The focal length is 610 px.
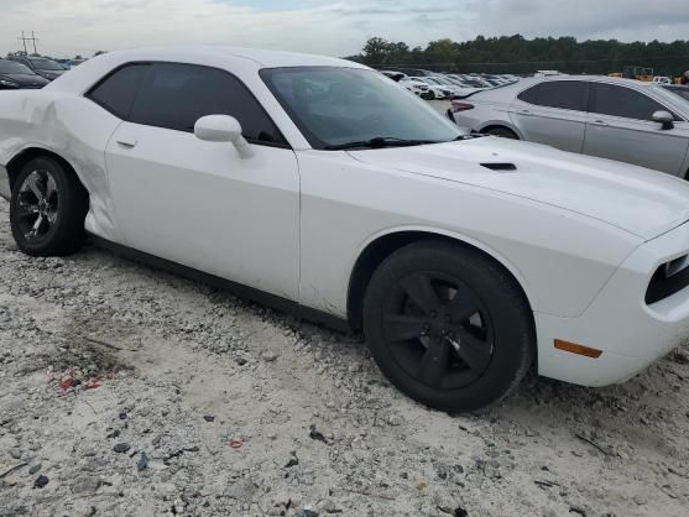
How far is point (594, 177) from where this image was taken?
2780 millimetres

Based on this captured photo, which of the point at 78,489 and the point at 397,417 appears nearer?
the point at 78,489

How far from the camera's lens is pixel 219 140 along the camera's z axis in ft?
9.50

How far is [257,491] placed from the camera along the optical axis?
7.17ft

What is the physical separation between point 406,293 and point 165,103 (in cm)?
195

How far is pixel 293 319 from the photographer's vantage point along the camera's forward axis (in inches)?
139

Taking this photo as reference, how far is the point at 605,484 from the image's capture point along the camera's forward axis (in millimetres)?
2284

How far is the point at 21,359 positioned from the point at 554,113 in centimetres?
683

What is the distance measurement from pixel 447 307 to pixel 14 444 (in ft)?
5.87

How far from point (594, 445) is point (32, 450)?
2233mm

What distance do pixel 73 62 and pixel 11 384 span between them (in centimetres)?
3350

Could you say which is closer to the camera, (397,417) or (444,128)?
(397,417)

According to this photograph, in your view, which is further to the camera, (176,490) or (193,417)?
(193,417)

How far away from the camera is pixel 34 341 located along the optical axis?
3178 millimetres

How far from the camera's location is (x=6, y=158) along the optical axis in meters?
4.35

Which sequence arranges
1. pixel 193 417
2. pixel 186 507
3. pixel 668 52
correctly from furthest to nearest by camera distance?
pixel 668 52 > pixel 193 417 > pixel 186 507

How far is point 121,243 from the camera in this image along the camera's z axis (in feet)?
12.4

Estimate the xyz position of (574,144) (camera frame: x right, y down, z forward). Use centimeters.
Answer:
(290, -144, 759)

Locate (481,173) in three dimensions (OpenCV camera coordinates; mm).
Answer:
(606, -374, 2663)

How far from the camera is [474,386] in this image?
2519 millimetres

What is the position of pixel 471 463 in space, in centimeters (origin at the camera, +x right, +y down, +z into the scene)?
(50, 80, 238)

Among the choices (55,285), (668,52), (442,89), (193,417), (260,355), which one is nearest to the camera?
(193,417)

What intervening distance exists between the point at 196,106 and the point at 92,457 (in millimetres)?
1951
